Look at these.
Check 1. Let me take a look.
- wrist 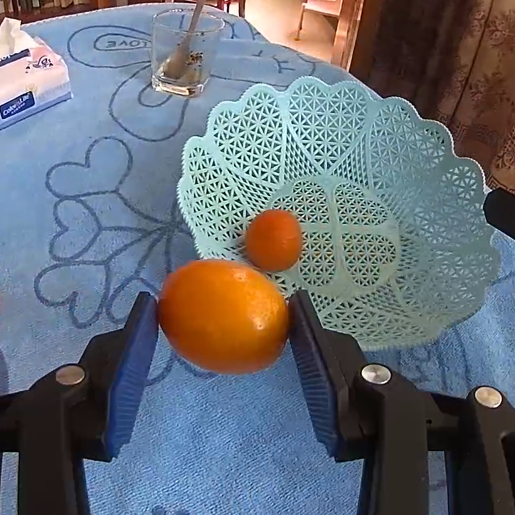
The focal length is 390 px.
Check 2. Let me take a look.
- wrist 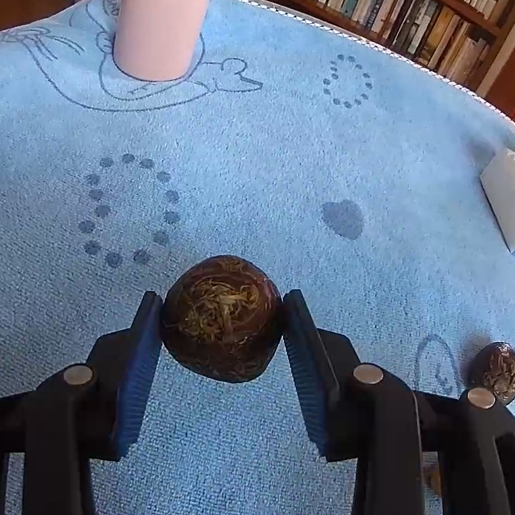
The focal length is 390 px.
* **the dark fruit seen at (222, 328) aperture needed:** 3.9 centimeters
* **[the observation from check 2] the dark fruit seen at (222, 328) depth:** 11.2 centimeters
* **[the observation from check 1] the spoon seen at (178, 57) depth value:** 35.5 centimeters
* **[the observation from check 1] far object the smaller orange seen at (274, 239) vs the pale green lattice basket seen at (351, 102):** the pale green lattice basket
